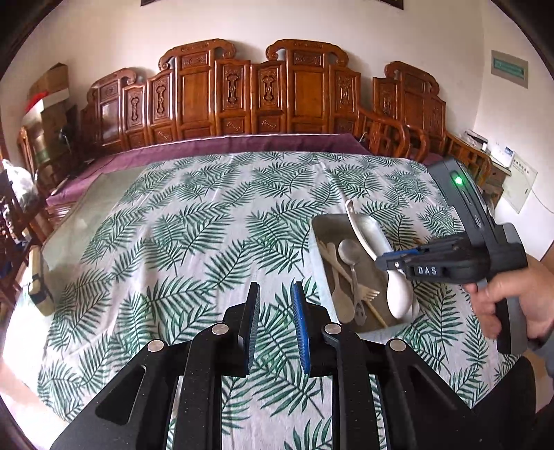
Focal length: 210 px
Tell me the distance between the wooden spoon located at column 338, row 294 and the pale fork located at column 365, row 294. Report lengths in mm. Around 47mm
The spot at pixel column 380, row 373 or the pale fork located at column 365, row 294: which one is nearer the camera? The spot at pixel column 380, row 373
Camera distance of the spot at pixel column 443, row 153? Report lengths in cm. Around 122.3cm
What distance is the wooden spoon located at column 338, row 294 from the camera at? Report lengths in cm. Around 29.6cm
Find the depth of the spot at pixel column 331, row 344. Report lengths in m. Around 0.078m
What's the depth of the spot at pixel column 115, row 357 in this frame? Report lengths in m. Around 0.204m
